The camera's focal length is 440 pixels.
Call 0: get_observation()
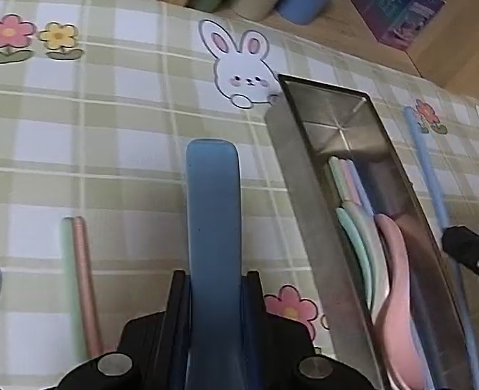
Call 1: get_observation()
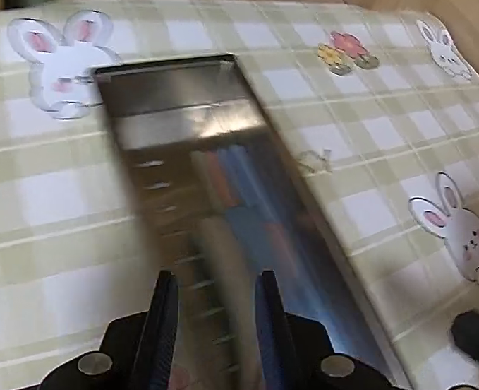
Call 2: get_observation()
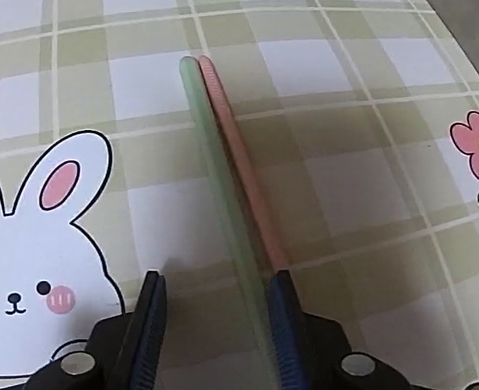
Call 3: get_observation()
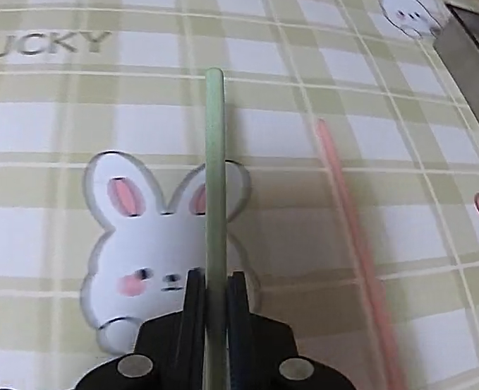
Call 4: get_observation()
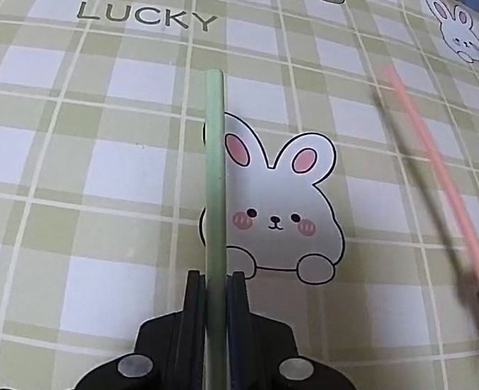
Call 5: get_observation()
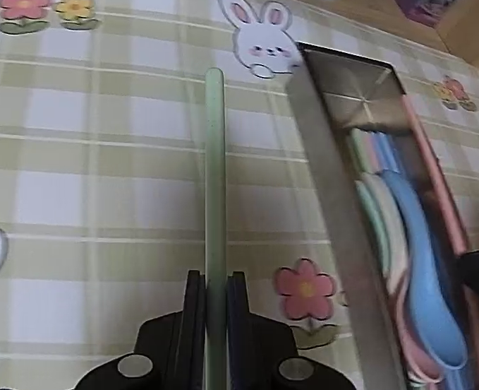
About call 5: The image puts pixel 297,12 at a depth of 39.0 centimetres.
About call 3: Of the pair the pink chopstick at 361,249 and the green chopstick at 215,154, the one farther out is the pink chopstick.
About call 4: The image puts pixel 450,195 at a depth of 24.4 centimetres.
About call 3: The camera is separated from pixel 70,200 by 17.8 centimetres.
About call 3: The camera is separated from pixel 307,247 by 19.5 centimetres.
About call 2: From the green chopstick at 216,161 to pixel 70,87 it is 6.7 centimetres.
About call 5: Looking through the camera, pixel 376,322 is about 22.3 centimetres away.
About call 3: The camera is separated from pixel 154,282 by 17.0 centimetres.
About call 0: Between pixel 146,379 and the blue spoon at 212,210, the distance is 6.2 centimetres.
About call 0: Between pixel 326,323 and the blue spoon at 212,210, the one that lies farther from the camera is pixel 326,323.
